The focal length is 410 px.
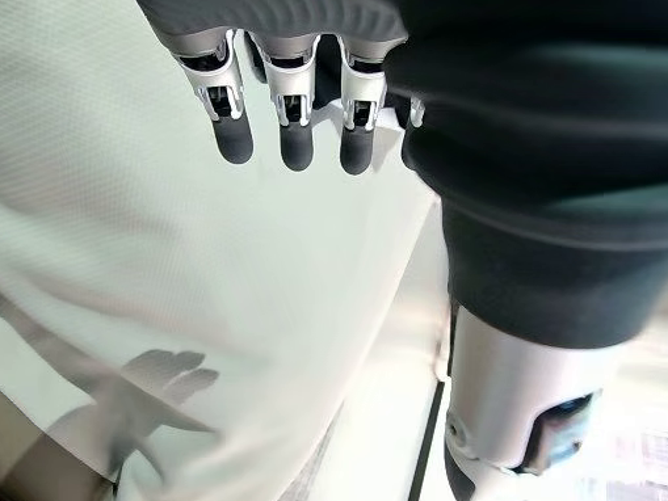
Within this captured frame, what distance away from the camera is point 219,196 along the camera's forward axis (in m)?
0.285

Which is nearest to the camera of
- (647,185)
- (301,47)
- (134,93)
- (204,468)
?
(647,185)

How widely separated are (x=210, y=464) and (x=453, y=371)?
0.383 meters

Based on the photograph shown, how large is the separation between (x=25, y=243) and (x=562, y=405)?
1.018 feet

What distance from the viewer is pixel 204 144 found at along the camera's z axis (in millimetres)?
268

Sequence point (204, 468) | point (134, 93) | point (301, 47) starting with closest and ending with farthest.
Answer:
1. point (301, 47)
2. point (134, 93)
3. point (204, 468)

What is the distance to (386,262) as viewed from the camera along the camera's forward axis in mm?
500

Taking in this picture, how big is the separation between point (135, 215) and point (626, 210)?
263 millimetres

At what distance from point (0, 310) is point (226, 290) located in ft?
0.575

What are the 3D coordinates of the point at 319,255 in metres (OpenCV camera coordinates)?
(-0.012, 0.005, 0.374)

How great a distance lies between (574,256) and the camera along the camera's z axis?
60 mm

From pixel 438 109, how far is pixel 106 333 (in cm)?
31.7

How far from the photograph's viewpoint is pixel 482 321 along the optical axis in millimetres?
73

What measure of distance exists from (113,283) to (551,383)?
0.284 m

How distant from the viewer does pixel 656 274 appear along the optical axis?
0.063m

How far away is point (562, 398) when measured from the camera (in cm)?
7.2

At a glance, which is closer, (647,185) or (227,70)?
(647,185)

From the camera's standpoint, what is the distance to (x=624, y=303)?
2.49 inches

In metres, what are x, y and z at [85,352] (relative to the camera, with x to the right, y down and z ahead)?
(-0.195, 0.081, 0.319)

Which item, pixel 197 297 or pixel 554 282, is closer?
pixel 554 282

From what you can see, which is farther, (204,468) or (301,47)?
(204,468)

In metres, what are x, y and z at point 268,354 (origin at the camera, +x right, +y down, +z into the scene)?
(-0.056, 0.092, 0.355)

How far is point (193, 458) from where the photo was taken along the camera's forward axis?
383 mm
